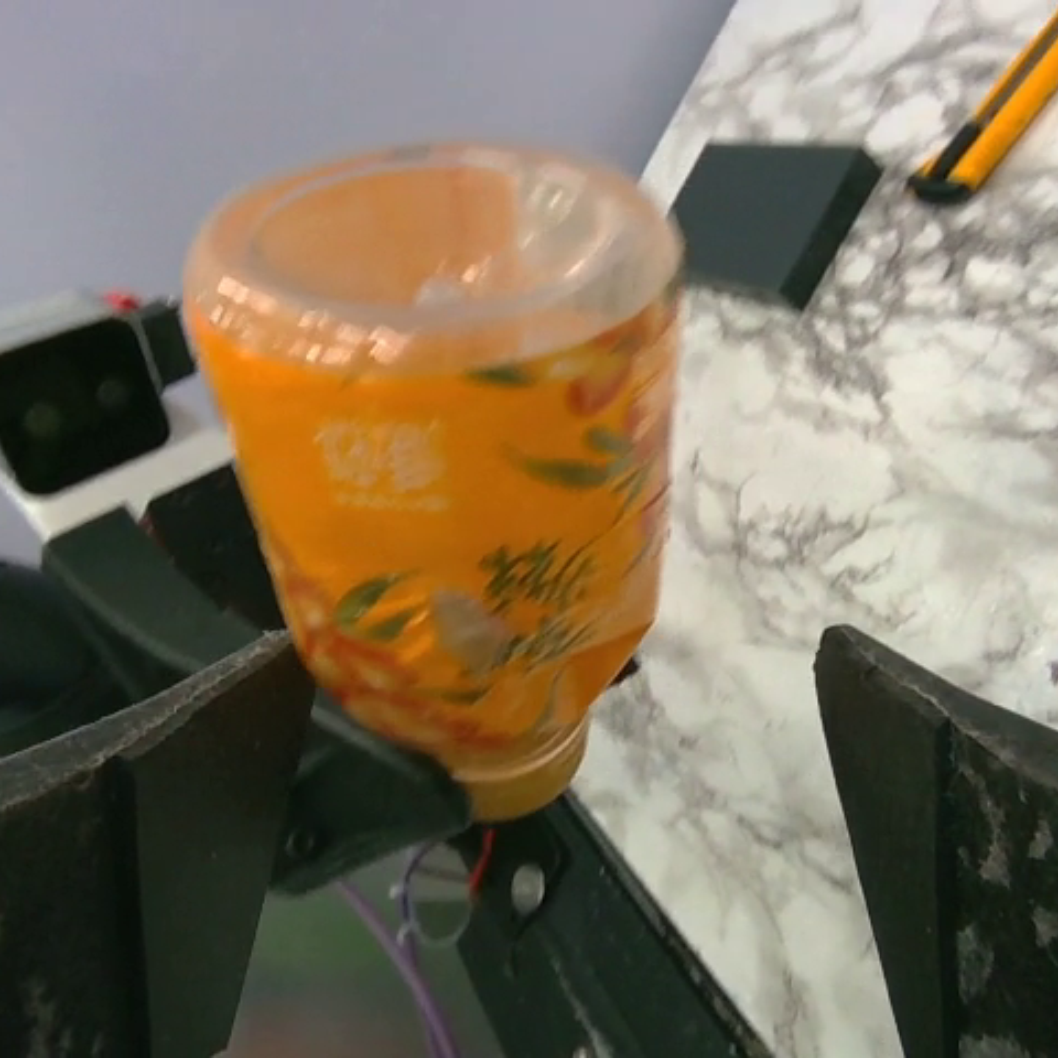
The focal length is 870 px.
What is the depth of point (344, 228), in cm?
10.4
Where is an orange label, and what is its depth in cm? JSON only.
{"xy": [463, 527], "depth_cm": 10.1}
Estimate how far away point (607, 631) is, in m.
0.130
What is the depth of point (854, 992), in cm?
36.3
